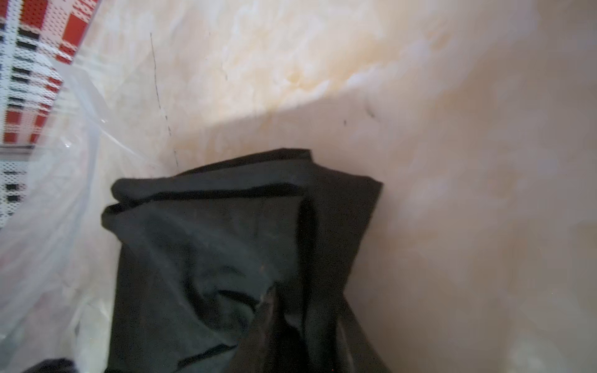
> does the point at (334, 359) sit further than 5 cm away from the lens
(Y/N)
Y
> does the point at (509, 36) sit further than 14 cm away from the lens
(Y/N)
N
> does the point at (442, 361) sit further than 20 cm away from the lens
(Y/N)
N
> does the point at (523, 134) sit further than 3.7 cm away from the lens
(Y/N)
Y
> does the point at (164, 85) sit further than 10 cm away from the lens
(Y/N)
Y
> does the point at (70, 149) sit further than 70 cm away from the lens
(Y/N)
N
